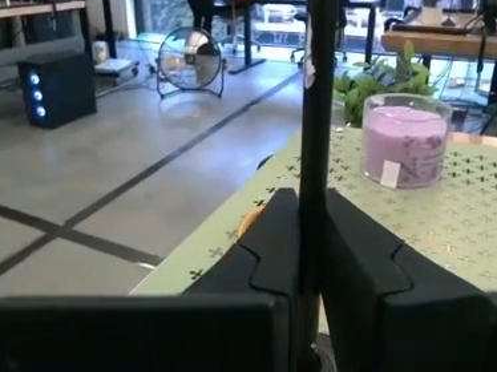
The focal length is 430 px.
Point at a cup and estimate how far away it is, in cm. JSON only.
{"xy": [405, 118], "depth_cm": 25.6}
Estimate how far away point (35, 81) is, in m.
3.22
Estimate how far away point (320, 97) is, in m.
0.08
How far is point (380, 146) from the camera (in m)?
0.26
